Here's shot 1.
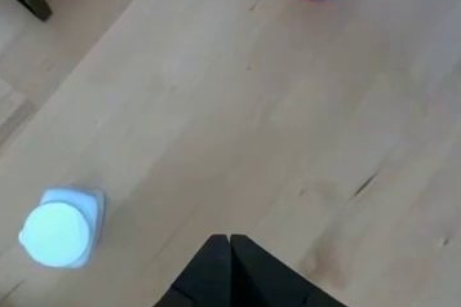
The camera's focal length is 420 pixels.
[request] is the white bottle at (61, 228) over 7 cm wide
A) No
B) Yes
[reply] A
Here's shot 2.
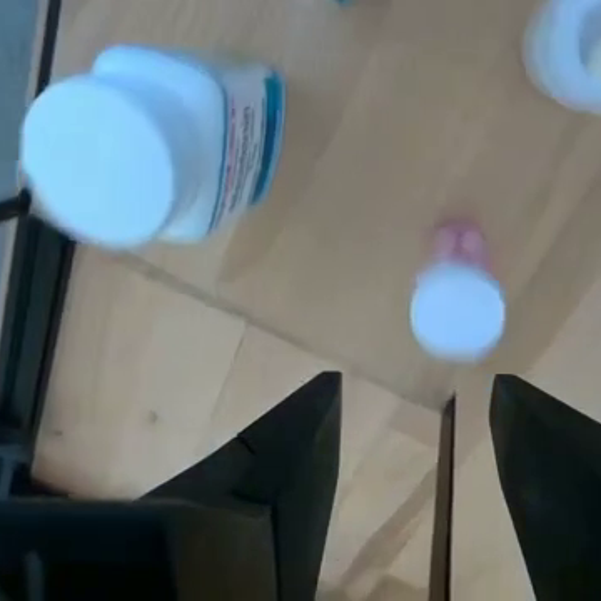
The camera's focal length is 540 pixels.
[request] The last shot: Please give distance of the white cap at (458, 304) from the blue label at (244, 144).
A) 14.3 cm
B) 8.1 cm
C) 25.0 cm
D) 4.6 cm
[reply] B
